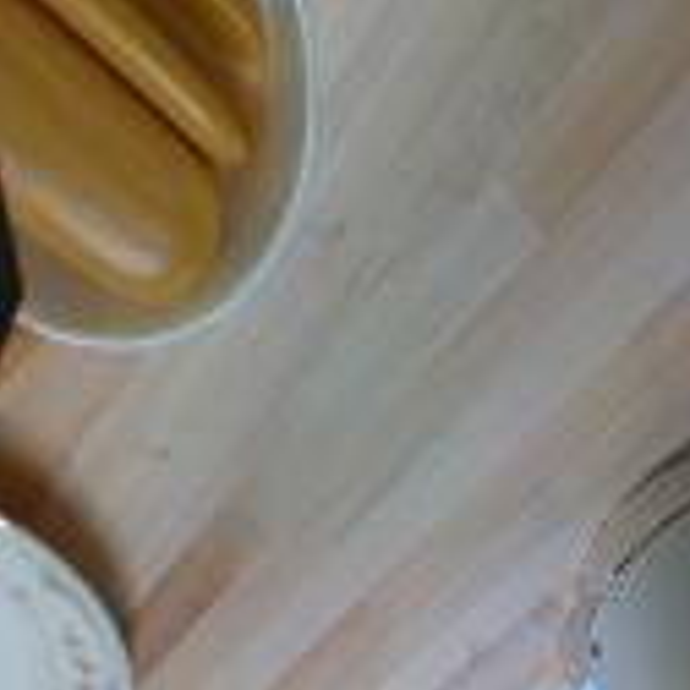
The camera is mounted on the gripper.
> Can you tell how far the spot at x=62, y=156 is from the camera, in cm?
17.5 centimeters.
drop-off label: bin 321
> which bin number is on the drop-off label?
321
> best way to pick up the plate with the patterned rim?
gently, by the rim
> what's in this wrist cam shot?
A light wood-plank surface with a white bowl holding smooth yellow-orange items at top left, part of a patterned plate at bottom left, and a rounded shiny-rimmed object at bottom right.
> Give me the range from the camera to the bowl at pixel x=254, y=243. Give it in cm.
20.1 centimeters.
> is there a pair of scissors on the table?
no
